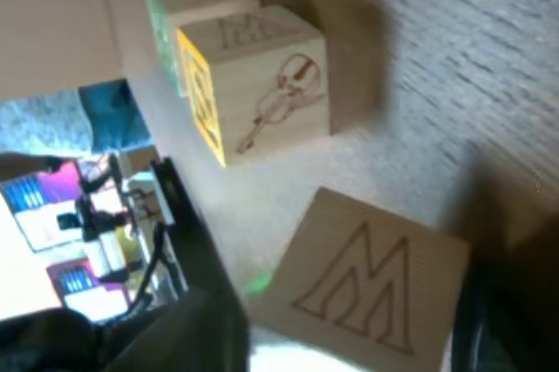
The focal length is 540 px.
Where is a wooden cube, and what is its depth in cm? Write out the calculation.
Pixel: (355, 308)
Opposite edges: (273, 281), (443, 347)
Size in the image = √((443 − 273)² + (347 − 281)²) = 182 px
Actual size ≈ 2.9 cm
Depth = focal length × actual size / size in the image = 540 × 2.9 / 182 = 8.6 cm
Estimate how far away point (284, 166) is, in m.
0.187
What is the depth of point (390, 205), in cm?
12.2
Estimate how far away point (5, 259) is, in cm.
267.7
